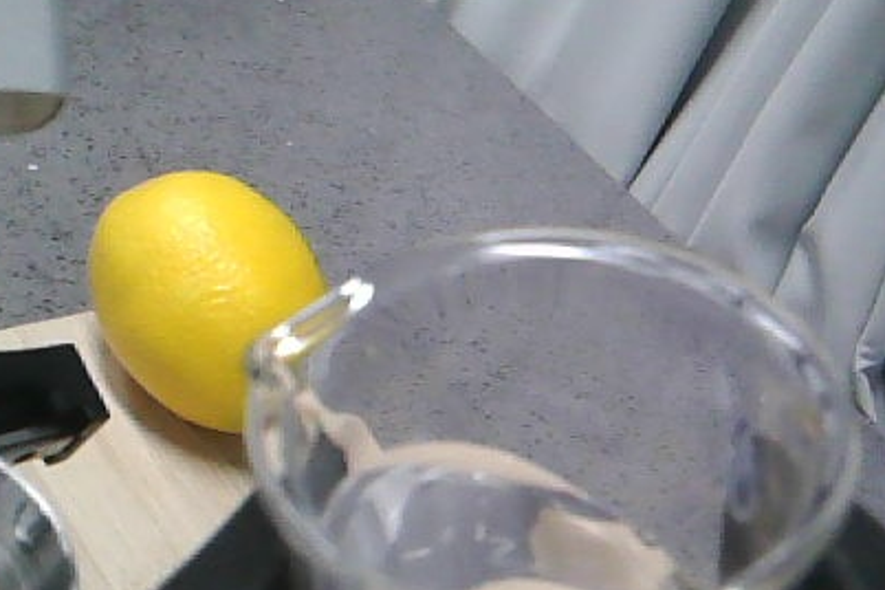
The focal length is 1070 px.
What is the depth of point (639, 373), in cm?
11.4
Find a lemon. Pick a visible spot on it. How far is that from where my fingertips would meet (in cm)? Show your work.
Where the fingertips would meet: at (549, 519), depth ≈ 11.7 cm
Lemon: at (210, 291), depth ≈ 30.4 cm
Forward = object depth - fingertip depth = 30.4 - 11.7 = 18.7 cm
Right of the fingertips ≈ -9.4 cm
Down from the fingertips ≈ -1.4 cm
Straight-line distance = √(forward² + right² + down²) = √(18.7² + (-9.4)² + (-1.4)²) = 21.0 cm
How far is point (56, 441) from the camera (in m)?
0.21
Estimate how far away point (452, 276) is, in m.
0.11
